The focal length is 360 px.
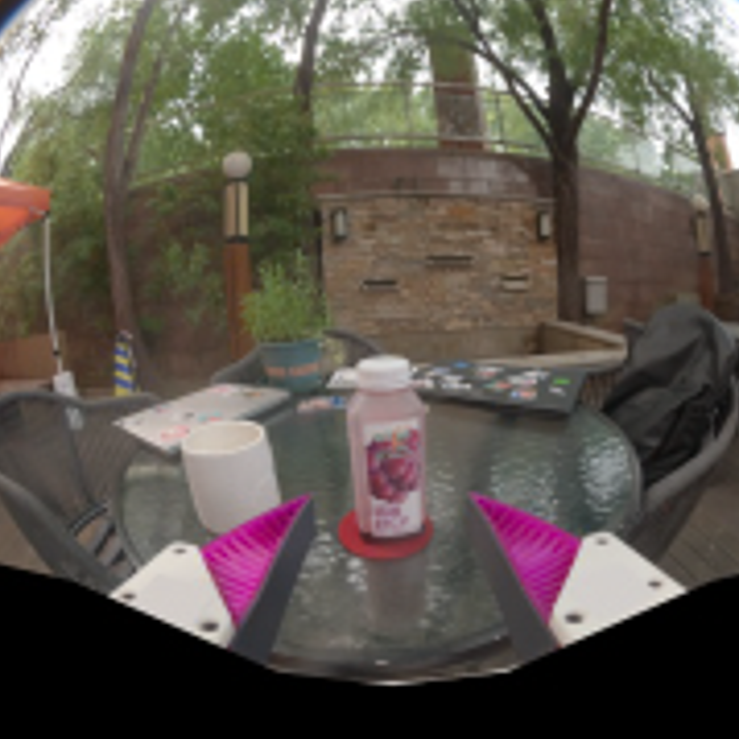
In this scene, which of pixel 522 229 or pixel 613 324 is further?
pixel 613 324

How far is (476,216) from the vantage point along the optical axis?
3096 millimetres

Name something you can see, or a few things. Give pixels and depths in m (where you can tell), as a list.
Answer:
- tan stone wall (447, 249): 3.158 m
- round glass-topped patio table (344, 559)

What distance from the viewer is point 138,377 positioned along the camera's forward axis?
2918 mm

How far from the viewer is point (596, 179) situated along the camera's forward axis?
10.180 feet

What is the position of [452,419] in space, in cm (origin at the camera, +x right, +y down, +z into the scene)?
(13.3, 8.1, 57.4)

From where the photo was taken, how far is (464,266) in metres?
3.200

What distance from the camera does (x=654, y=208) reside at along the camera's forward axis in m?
3.193

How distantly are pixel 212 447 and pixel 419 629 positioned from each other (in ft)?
0.876

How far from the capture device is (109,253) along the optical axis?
8.585ft

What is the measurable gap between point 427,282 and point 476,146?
5.063ft

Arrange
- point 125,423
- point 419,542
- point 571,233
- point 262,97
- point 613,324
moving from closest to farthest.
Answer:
point 419,542
point 125,423
point 262,97
point 571,233
point 613,324

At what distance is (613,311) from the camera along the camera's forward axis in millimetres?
3499

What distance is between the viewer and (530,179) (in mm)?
3069

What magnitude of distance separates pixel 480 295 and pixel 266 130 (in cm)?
251.4

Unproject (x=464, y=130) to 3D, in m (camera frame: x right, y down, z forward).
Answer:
(0.917, -2.408, 2.951)

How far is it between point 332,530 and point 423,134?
3.633 m
